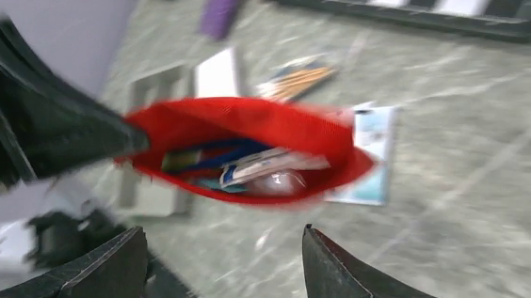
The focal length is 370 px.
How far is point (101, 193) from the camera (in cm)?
69.6
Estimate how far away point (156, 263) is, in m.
0.57
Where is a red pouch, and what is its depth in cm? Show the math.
Pixel: (183, 124)
Edge pixels: (150, 138), (371, 167)
Size in pixels = √((371 − 150)² + (167 − 138)²) = 223 px
True size ≈ 15.3 cm
Depth = focal length × true size / size in pixels = 370 × 15.3 / 223 = 25.4 cm
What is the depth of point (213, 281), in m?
0.49
